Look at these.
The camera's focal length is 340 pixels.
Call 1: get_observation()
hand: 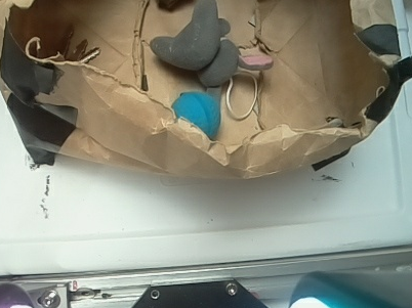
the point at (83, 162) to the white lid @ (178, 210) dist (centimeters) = 8.9
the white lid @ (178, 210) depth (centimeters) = 27.5
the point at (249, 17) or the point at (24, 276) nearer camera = point at (24, 276)
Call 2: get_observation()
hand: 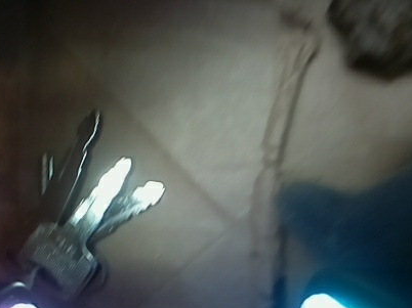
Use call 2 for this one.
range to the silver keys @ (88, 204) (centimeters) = 10.9
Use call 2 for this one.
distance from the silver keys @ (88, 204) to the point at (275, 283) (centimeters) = 6.4
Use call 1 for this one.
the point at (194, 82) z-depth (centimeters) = 29.0
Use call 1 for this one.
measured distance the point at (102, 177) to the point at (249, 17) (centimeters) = 18.6
